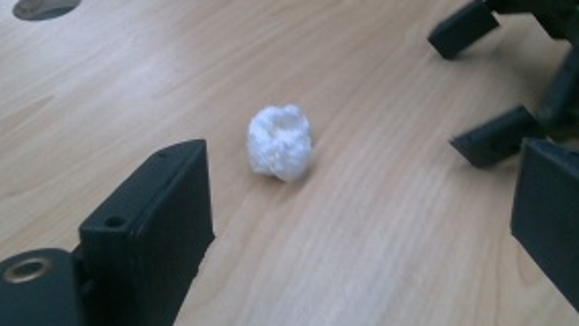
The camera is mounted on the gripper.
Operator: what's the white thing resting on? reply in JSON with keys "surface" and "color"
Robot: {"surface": "wood-grain tabletop", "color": "light brown"}
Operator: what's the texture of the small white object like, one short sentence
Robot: It looks lumpy and crumpled all over.
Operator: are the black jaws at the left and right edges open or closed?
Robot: open
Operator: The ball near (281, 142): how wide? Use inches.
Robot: 1.3
